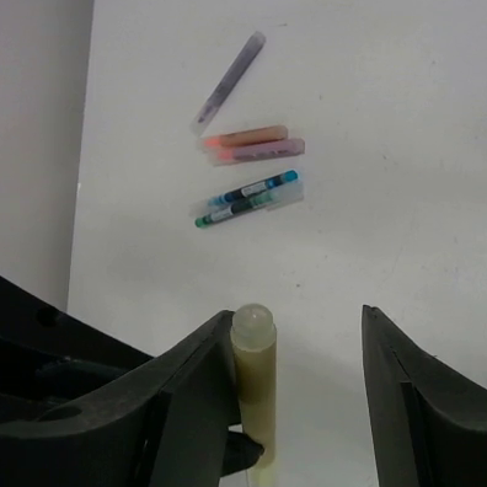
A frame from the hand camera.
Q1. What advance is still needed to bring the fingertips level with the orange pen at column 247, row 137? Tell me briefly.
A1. Around 26.3 cm forward.

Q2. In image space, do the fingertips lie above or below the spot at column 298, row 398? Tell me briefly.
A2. In the photo, the fingertips are above the spot at column 298, row 398.

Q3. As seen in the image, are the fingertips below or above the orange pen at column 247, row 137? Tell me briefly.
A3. In the image, the fingertips are below the orange pen at column 247, row 137.

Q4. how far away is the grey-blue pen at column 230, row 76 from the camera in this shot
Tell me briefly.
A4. I'd say 43.5 cm.

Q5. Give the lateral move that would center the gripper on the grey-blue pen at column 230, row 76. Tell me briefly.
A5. Probably 7.1 cm to the left.

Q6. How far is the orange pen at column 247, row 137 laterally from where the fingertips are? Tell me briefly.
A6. 5.3 cm to the left, approximately.

